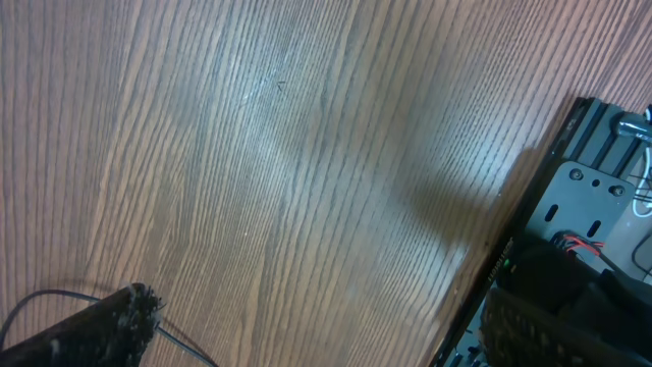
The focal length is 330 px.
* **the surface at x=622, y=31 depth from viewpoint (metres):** 0.261
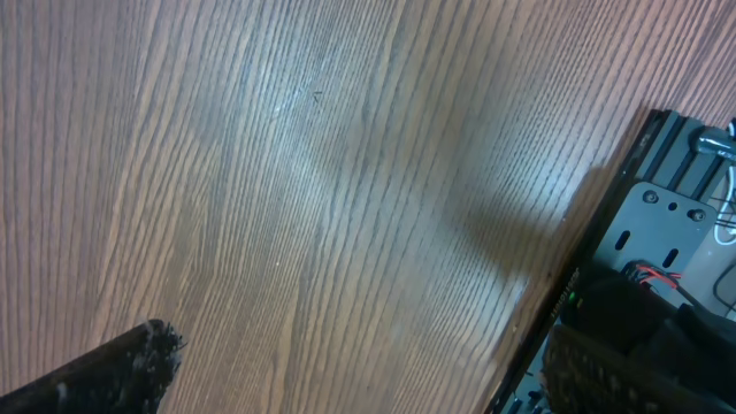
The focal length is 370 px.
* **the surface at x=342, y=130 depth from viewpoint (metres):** 0.286
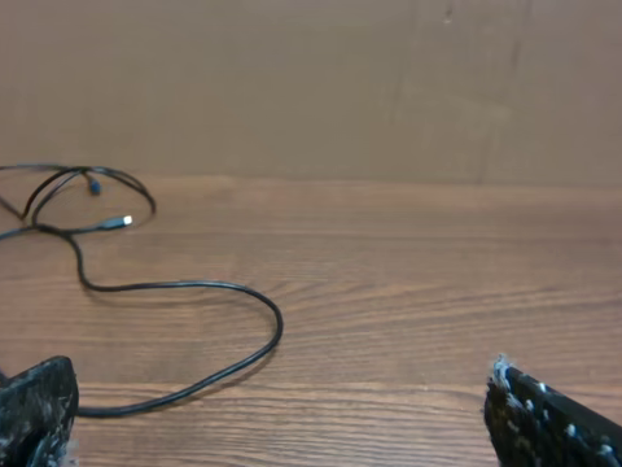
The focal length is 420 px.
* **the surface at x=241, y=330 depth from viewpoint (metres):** 0.341
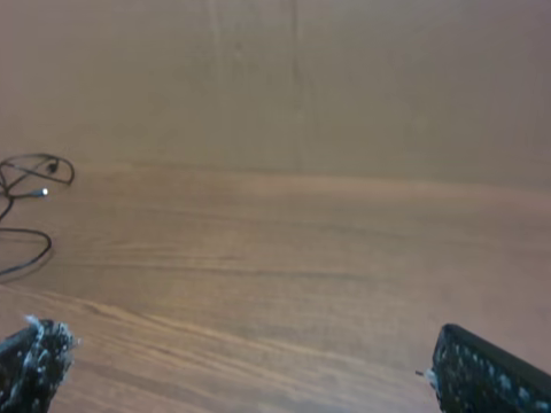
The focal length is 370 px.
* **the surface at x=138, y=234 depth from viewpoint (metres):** 0.574
